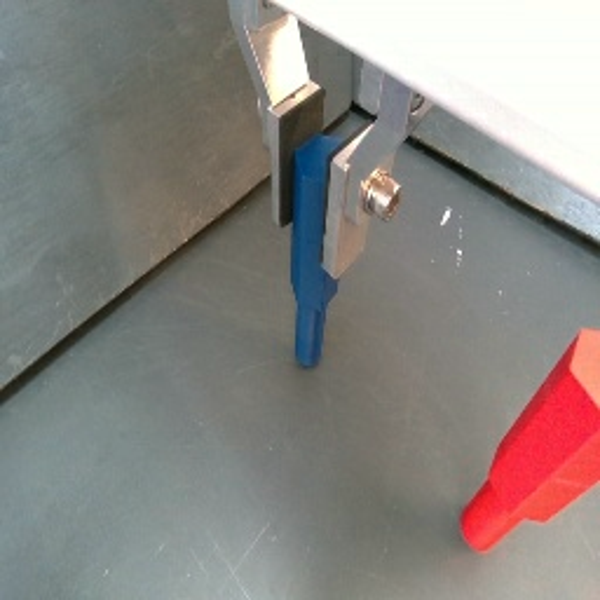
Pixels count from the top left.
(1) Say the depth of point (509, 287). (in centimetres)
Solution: 23.3 centimetres
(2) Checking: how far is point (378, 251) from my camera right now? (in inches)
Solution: 9.9 inches
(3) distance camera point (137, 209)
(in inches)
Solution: 9.3 inches
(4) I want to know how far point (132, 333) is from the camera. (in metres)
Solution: 0.226 metres
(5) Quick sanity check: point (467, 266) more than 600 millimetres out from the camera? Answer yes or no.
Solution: no
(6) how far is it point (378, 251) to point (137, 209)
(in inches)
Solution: 6.4 inches
